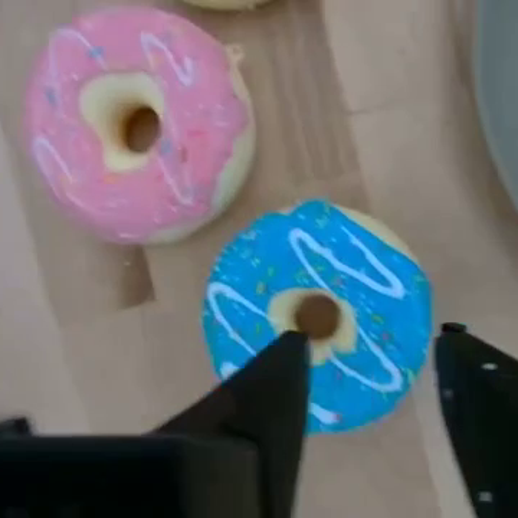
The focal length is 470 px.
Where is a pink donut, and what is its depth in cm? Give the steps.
Pixel: (131, 64)
Endpoints: (25, 125), (253, 125)
Size in the image = 253 - 25 = 228 px
Physical size ≈ 7.9 cm
Distance = focal length × physical size / size in the image = 470 × 7.9 / 228 = 16.3 cm
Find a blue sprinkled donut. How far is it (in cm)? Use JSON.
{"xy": [307, 252], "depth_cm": 15.6}
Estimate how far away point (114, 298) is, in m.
0.192
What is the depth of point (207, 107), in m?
0.153
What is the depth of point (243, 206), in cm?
18.3
